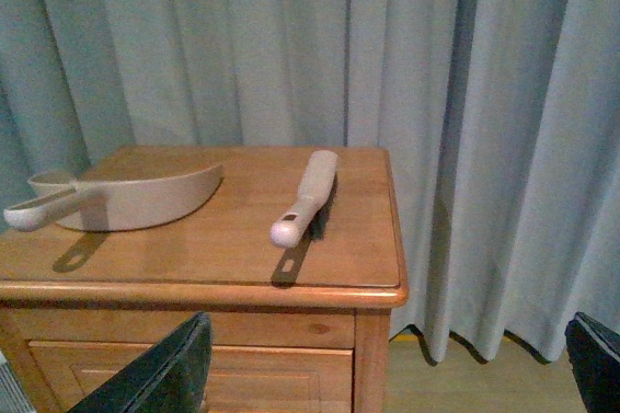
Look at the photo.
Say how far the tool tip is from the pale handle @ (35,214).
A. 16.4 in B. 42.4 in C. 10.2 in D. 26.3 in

A. 16.4 in

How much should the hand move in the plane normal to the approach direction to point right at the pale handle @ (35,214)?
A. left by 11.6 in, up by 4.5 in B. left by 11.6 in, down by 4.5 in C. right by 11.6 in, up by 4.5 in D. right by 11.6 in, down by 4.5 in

B. left by 11.6 in, down by 4.5 in

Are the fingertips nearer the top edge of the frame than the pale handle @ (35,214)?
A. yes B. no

B. no

